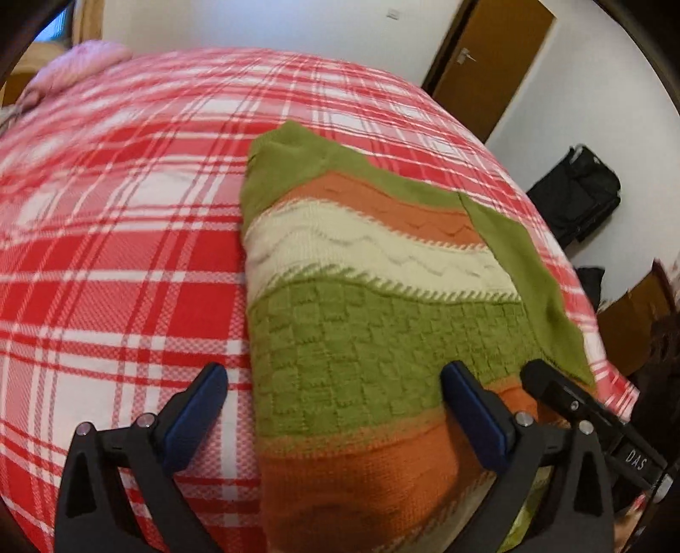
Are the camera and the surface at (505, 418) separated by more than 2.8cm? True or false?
True
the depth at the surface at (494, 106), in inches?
It's about 60.9in away.
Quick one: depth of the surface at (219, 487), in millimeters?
About 86mm from the camera.
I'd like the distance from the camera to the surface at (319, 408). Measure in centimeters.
Roughly 8.3cm from the viewpoint.
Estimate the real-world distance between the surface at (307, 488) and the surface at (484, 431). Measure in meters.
I get 0.065m.
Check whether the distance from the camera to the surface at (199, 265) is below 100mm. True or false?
False
